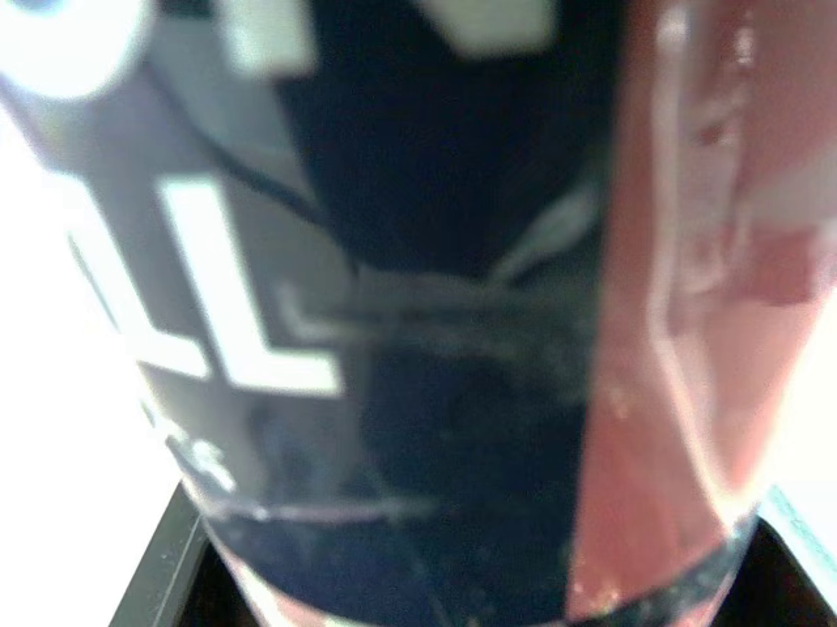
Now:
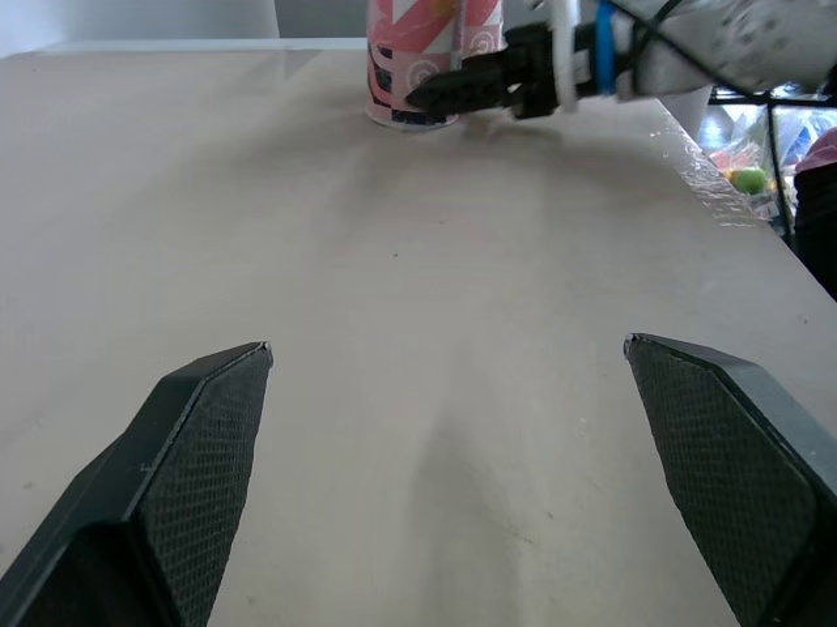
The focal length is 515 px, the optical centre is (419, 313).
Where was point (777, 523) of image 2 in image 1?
on the gripper
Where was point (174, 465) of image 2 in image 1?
on the gripper
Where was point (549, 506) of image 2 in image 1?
out of view
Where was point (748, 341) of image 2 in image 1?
out of view
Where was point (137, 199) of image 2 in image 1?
out of view
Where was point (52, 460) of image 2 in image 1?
out of view
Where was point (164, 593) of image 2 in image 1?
on the gripper
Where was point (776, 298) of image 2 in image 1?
out of view
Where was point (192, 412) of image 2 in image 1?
on the gripper
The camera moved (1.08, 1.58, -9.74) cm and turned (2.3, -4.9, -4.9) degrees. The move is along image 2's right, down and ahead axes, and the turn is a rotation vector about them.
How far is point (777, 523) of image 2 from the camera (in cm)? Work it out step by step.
Same point in image 1: it moves with the camera, so can't triangulate
Estimated depth ~ 6.2 cm
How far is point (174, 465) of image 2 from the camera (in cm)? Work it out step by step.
Same point in image 1: it moves with the camera, so can't triangulate
Estimated depth ~ 6.4 cm
